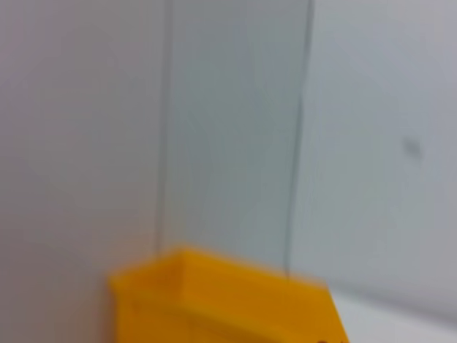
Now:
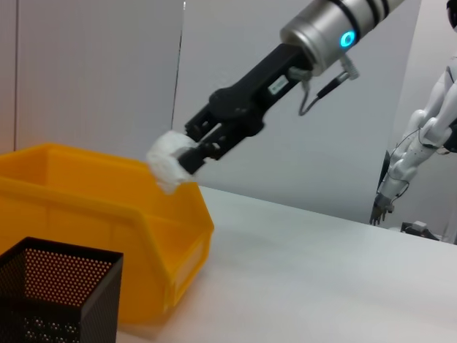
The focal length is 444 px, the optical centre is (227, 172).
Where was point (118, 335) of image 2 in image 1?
out of view
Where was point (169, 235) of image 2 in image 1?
out of view
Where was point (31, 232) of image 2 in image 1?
out of view
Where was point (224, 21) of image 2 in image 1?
[352, 137]
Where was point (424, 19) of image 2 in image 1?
out of view
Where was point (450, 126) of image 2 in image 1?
out of view
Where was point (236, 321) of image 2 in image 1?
out of view
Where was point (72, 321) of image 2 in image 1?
out of view
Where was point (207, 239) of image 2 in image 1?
out of view
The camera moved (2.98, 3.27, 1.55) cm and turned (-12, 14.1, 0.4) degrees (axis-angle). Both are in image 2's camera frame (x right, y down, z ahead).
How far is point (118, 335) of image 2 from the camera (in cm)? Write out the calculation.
Match in image 1: out of view, so can't triangulate
Depth ≈ 40.2 cm
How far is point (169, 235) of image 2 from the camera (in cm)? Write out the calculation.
Match in image 1: out of view, so can't triangulate
Depth ≈ 51.1 cm
